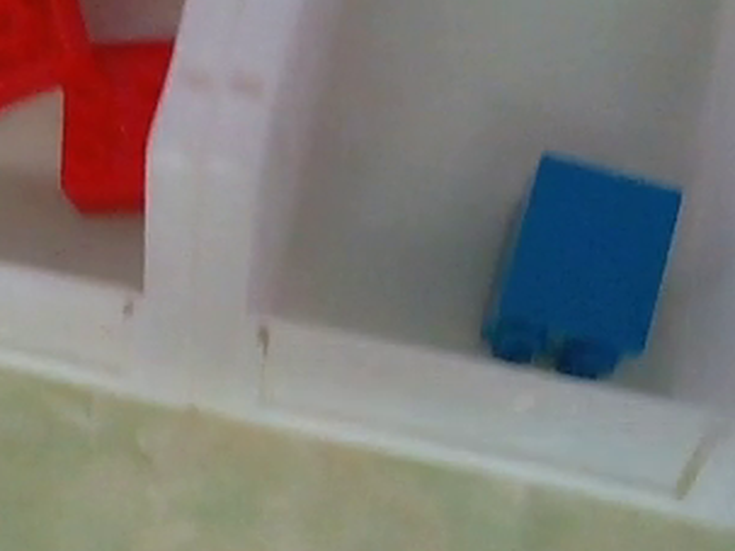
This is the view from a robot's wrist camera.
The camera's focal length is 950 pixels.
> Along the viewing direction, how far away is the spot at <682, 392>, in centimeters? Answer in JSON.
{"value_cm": 22}
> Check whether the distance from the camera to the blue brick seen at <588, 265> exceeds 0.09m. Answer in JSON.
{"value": true}
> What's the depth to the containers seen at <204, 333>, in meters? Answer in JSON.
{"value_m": 0.19}
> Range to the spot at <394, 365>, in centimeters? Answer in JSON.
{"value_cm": 20}
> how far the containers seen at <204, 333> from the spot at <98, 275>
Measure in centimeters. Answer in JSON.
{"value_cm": 6}
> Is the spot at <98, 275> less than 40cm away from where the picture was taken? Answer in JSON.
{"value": true}
